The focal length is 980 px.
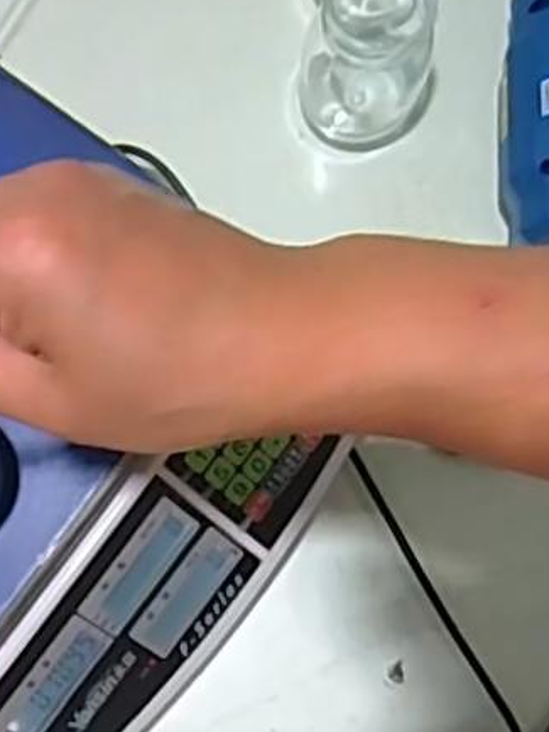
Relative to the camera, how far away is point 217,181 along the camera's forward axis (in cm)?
60.2

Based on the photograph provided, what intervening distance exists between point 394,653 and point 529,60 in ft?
1.034

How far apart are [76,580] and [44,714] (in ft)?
0.247

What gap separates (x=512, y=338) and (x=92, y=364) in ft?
0.297

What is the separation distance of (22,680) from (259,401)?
10.95 inches

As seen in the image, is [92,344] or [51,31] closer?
[92,344]

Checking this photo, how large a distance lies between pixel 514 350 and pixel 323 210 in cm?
39.1

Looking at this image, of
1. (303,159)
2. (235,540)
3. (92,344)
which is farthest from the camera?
(303,159)

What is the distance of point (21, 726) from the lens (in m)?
0.453

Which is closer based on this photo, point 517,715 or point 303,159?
point 517,715

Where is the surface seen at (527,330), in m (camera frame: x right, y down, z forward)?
(0.052, -0.006, 0.221)

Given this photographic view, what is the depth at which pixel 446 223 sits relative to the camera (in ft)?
1.968

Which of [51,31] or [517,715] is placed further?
[51,31]

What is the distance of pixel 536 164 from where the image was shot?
1.771 ft

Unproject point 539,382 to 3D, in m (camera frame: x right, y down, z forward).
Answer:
(0.055, 0.005, 0.221)

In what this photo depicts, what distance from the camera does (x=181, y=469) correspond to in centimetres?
47.0

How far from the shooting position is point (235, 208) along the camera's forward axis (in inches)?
23.64

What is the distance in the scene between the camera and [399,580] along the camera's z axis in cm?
54.9

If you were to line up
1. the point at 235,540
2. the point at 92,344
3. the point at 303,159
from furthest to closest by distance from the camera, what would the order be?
the point at 303,159 > the point at 235,540 > the point at 92,344

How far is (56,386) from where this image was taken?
0.746 feet

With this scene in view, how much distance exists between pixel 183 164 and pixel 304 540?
231mm

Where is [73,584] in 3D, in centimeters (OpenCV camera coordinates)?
(-9.4, 10.3, 44.8)

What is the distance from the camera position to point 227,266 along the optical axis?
23.0cm
